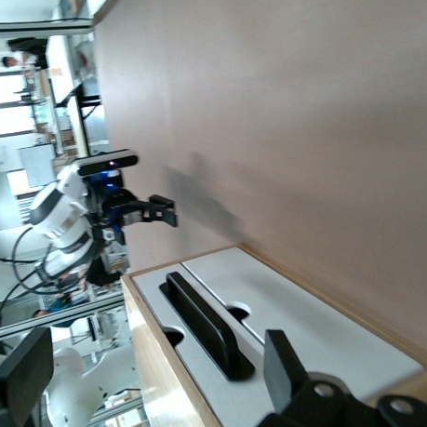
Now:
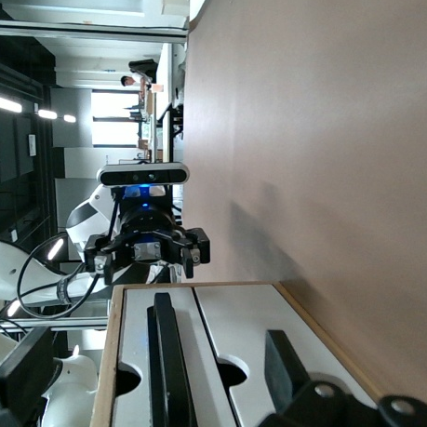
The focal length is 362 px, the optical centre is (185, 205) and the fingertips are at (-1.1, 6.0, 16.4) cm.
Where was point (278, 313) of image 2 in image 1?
[251, 266]
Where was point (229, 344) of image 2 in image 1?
[230, 295]
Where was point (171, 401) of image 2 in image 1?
[223, 333]
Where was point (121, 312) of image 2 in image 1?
[139, 294]
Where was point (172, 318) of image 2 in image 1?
[189, 286]
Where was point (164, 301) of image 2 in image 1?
[177, 277]
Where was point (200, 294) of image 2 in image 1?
[189, 266]
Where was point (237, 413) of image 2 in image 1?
[256, 335]
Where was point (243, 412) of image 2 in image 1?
[259, 334]
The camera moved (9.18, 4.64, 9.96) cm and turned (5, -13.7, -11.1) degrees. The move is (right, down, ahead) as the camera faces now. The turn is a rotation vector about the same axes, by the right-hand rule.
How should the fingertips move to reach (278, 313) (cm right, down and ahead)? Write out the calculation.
Same point in image 1: (251, 266)
Lens distortion: small
Without the rotation = (251, 266) rotated by (-5, 13.7, 11.1) degrees = (330, 326)
Shift in x = 330 - 278 = 52 px
Pixels from centre = 330 - 185 = 145 px
Depth = (focal length × move right - pixels from centre × move ahead) / shift = (362 × 9.18 - 145 × 9.96) / 52 = (3323.16 - 1444.2) / 52 = 1878.96 / 52 = 36.1 cm
Right of the camera = (x - centre x) × depth / focal length = (278 - 185) × 36.1 / 362 = 9.3 cm
Down from the camera = (y - centre y) × depth / focal length = (313 - 205) × 36.1 / 362 = 10.8 cm
From the fingertips = (right, down, depth) - fingertips = (9.3, 10.8, 36.1) - (-1.1, 6.0, 16.4) = (10.4, 4.8, 19.7) cm
Is that point where the fingertips would close? no
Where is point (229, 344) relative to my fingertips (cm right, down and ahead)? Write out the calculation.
Same point in image 1: (230, 295)
Lens distortion: small
Without the rotation = (230, 295) rotated by (-5, 13.7, 11.1) degrees = (301, 352)
Shift in x = 301 - 229 = 72 px
Pixels from centre = 301 - 185 = 116 px
Depth = (focal length × move right - pixels from centre × move ahead) / shift = (362 × 9.18 - 116 × 9.96) / 72 = (3323.16 - 1155.36) / 72 = 2167.8 / 72 = 30.1 cm
Right of the camera = (x - centre x) × depth / focal length = (229 - 185) × 30.1 / 362 = 3.7 cm
Down from the camera = (y - centre y) × depth / focal length = (344 - 205) × 30.1 / 362 = 11.6 cm
From the fingertips = (right, down, depth) - fingertips = (3.7, 11.6, 30.1) - (-1.1, 6.0, 16.4) = (4.8, 5.6, 13.7) cm
Is that point where the fingertips would close? no
